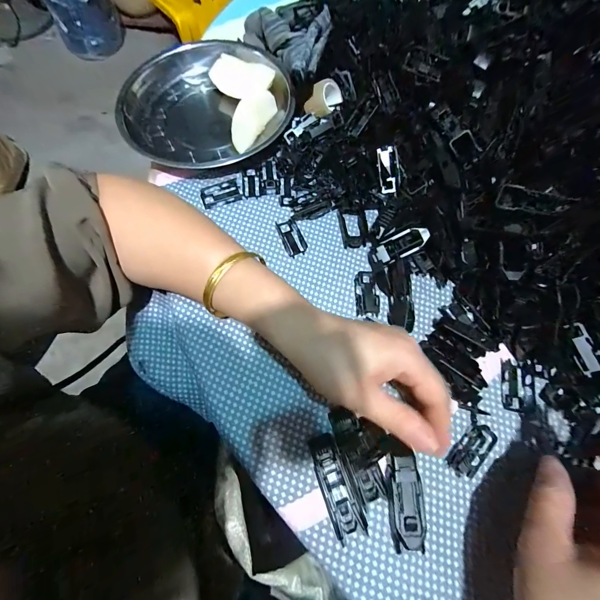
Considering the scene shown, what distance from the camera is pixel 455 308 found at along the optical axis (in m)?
0.277

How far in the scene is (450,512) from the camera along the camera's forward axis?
0.221 m

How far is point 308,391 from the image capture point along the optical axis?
24.8 cm

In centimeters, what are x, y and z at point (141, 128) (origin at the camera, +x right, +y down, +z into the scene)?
(-17.9, -19.4, 35.2)

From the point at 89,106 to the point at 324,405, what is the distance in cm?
202.4

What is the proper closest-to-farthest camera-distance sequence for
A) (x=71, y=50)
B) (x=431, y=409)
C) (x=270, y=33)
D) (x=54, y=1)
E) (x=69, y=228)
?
1. (x=431, y=409)
2. (x=69, y=228)
3. (x=270, y=33)
4. (x=54, y=1)
5. (x=71, y=50)

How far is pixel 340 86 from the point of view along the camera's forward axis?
13.28 inches

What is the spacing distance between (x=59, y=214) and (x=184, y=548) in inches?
10.88

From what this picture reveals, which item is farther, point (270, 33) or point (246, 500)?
point (246, 500)

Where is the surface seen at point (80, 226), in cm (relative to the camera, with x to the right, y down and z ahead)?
(-15.3, -5.2, 21.7)

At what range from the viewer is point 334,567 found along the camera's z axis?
20.8 centimetres

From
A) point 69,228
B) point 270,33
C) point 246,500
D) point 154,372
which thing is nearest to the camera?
point 69,228

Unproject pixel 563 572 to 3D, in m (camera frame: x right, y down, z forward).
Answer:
(0.132, 0.136, 0.156)

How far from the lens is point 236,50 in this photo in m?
0.369

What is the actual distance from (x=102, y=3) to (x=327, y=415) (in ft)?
7.671

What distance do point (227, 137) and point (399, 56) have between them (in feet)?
0.628

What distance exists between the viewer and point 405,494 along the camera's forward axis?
0.213 metres

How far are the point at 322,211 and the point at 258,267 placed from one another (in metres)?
0.121

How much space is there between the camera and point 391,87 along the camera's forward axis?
1.012 feet

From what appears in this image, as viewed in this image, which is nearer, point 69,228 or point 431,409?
point 431,409

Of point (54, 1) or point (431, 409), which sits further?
point (54, 1)

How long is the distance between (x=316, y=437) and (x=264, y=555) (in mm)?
252

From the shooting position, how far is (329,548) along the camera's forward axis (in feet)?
0.693
